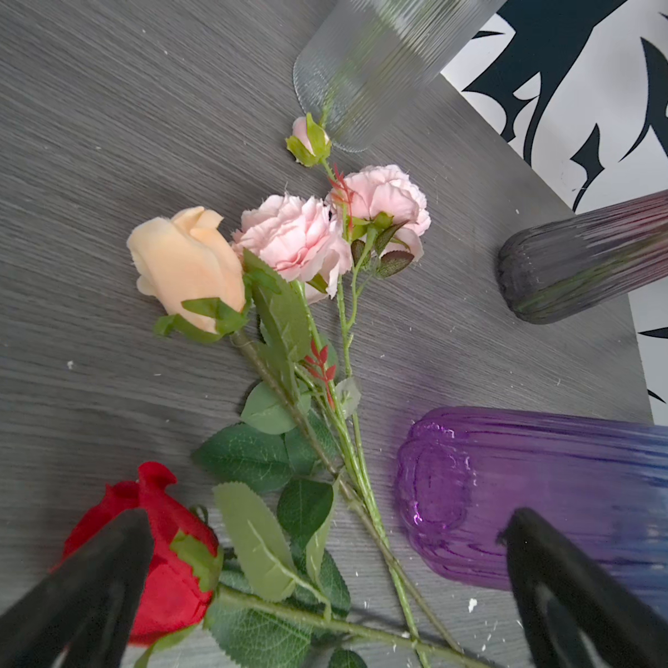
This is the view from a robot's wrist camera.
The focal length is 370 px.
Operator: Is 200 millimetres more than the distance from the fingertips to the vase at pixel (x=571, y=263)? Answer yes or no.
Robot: No
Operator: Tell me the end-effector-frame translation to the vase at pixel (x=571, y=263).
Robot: Right by 255 millimetres / down by 34 millimetres / forward by 297 millimetres
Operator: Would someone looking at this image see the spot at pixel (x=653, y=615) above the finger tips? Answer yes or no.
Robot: No
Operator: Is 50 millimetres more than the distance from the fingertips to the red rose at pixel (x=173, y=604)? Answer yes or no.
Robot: No
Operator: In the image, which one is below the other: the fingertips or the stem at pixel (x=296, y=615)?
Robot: The stem at pixel (x=296, y=615)
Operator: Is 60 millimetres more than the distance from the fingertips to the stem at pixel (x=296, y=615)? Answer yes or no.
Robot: No
